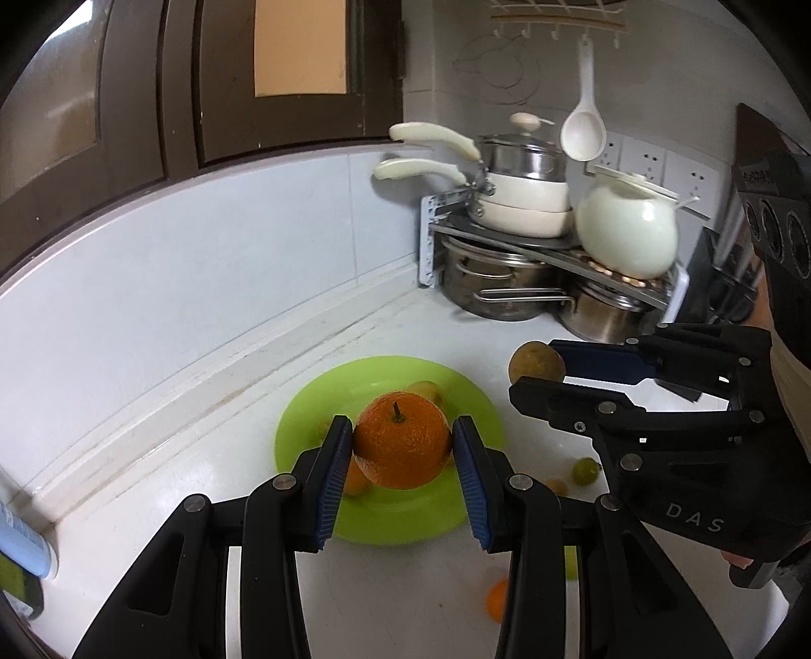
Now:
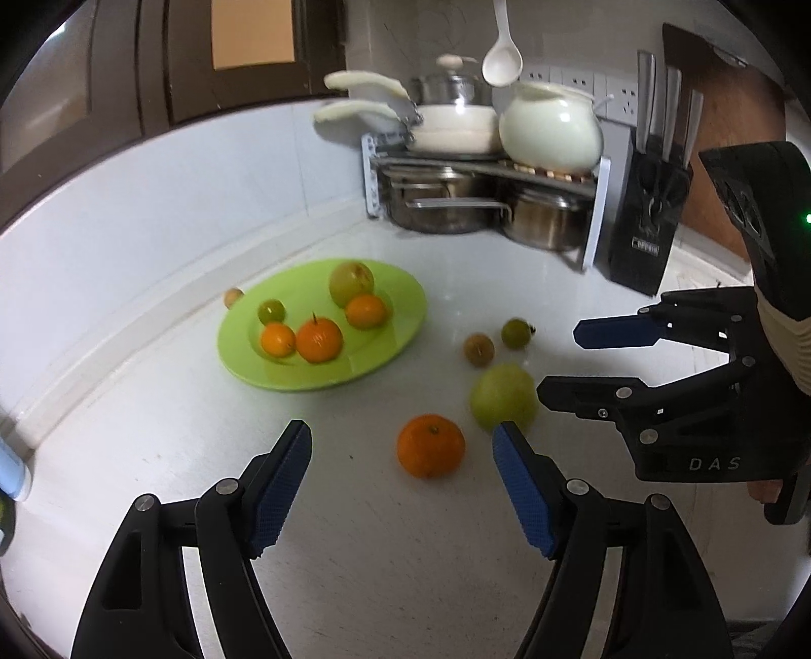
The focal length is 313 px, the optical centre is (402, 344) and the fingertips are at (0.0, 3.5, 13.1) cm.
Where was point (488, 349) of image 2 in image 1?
[561, 489]
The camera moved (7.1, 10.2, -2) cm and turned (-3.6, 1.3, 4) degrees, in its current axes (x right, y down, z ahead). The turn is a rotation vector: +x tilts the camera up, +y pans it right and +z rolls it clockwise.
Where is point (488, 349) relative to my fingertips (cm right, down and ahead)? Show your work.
Same point in image 1: (561, 489)
Lens distortion: too large to triangulate
Depth by eye ~ 25.0 cm
Right of the camera ~ 7.1 cm
Down from the camera ~ 0.4 cm
From the fingertips = (right, down, depth) - fingertips = (7.1, 0.4, 25.0) - (0.0, 3.5, 13.1) = (7.1, -3.1, 11.9) cm
Between the fingers? no
